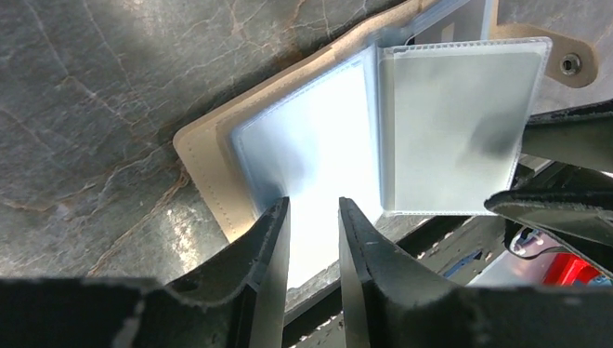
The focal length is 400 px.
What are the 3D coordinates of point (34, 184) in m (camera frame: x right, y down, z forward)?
(-0.066, 0.003, 0.099)

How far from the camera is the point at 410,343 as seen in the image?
0.05 m

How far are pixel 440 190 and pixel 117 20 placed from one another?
0.460ft

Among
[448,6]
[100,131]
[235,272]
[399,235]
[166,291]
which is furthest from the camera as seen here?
[399,235]

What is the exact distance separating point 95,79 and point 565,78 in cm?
18.6

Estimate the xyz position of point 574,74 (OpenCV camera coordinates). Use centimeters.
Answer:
(11.9, -4.4, 17.2)

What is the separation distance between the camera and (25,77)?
0.283 ft

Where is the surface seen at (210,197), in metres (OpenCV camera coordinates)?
(-0.031, 0.007, 0.131)

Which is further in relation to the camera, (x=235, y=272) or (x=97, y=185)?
(x=97, y=185)

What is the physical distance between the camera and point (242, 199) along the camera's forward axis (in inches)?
5.51

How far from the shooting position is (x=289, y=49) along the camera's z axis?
12.6 cm

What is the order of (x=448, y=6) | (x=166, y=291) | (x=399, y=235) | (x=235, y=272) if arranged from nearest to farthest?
(x=166, y=291)
(x=235, y=272)
(x=448, y=6)
(x=399, y=235)

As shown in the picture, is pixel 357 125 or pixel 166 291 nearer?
pixel 166 291

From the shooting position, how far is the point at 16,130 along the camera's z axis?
0.09 metres

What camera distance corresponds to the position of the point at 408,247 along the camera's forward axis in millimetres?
283

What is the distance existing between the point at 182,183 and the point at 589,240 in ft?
0.52

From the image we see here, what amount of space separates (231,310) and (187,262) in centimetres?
10.3

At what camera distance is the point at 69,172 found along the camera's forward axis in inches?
4.05

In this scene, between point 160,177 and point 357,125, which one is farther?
point 357,125

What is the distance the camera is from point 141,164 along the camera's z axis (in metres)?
0.11

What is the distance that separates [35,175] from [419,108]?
0.406 feet

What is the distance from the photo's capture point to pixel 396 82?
0.482 ft
